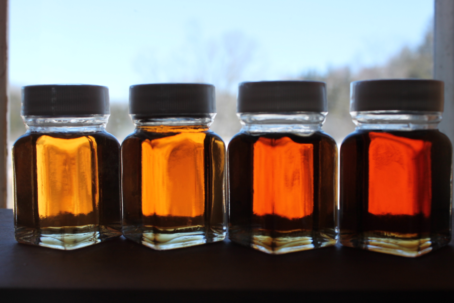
The maple syrup jar at (396, 169) sits 10 inches from the camera.
The true length of the maple syrup jar at (396, 169), not its pixel size, is 3 inches.
To fit around the maple syrup jar at (396, 169), the fingers should spread 2 inches.
